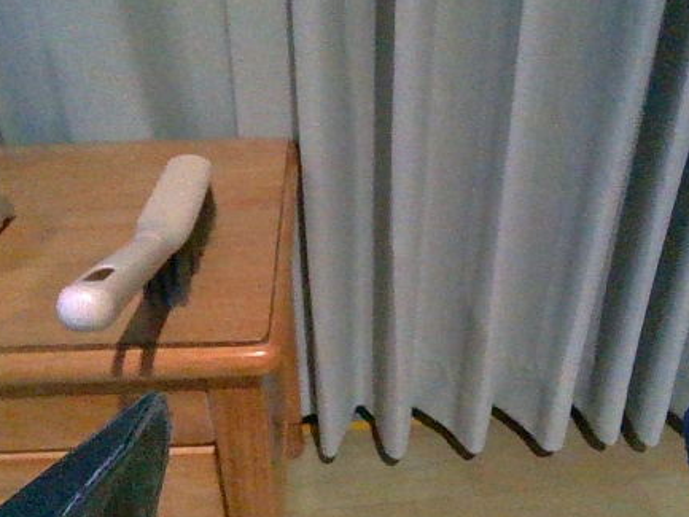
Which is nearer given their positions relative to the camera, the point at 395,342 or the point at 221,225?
the point at 221,225

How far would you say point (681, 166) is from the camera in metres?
0.721

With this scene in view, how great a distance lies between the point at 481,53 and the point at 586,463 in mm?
657

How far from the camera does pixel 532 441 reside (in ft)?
3.377

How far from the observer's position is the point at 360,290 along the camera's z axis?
848 mm

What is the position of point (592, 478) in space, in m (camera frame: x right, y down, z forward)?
(0.384, 0.340, 0.954)

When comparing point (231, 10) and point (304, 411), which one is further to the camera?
point (304, 411)

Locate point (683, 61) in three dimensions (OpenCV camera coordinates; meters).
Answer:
(0.365, -0.213, 0.668)

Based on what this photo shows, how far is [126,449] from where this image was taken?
0.087 m

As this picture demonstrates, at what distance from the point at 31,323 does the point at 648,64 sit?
631mm

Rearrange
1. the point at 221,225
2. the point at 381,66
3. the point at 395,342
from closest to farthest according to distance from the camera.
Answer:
1. the point at 221,225
2. the point at 381,66
3. the point at 395,342

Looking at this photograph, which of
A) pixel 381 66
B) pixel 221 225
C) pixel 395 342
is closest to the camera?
pixel 221 225

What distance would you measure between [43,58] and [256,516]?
1.771 feet

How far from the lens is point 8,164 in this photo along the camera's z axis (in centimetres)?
69.7

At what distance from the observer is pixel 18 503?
0.075 m

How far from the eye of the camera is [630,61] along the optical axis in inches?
26.01

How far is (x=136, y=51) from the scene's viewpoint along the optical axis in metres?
0.698

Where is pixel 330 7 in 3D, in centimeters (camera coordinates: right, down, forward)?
(-1.4, -25.4, 64.7)

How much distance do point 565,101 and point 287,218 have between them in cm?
37.1

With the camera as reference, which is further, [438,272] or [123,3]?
[438,272]

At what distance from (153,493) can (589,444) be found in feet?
3.473

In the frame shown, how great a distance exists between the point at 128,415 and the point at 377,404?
888 mm

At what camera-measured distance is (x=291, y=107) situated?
727mm
